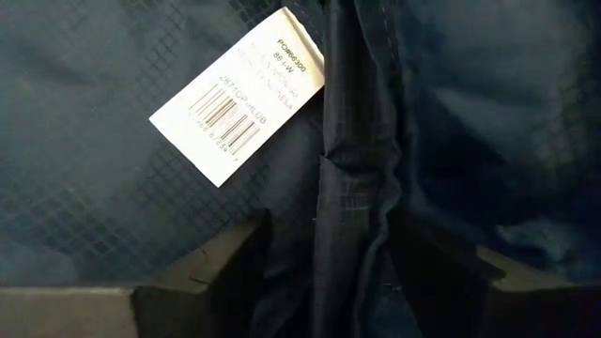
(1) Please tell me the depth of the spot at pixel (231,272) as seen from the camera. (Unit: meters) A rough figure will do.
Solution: 0.06
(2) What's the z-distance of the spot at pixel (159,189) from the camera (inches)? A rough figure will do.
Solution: 4
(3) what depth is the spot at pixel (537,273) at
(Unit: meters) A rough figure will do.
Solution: 0.06
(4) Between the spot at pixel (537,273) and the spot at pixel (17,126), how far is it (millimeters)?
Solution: 133
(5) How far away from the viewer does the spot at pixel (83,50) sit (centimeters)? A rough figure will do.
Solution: 9
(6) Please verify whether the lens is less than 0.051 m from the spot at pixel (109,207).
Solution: no
